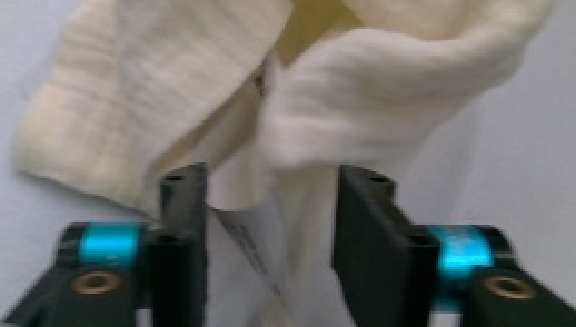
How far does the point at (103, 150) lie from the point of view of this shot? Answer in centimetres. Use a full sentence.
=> From the lens, the point at (103, 150) is about 13.8 centimetres away.
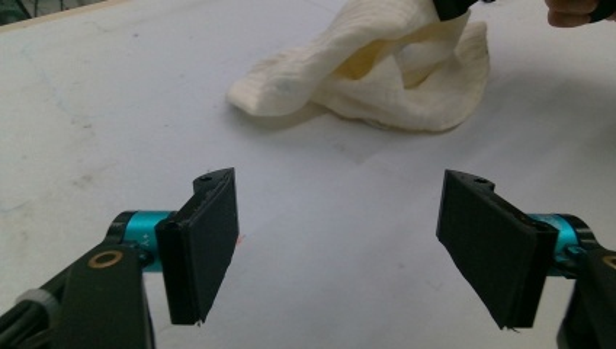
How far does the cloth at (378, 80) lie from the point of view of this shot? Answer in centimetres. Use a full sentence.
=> From the lens, the cloth at (378, 80) is about 22.0 centimetres away.
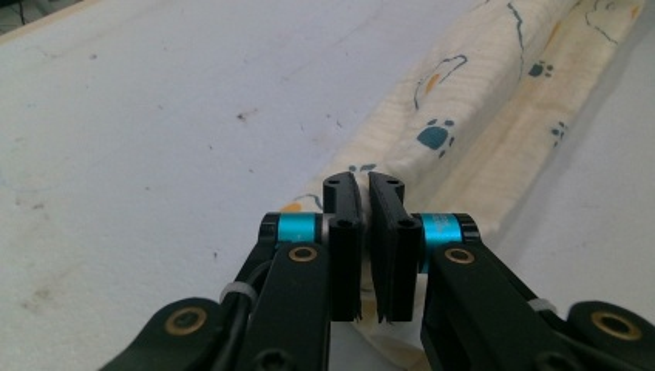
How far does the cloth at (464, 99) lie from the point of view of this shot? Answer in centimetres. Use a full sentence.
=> From the lens, the cloth at (464, 99) is about 14.0 centimetres away.
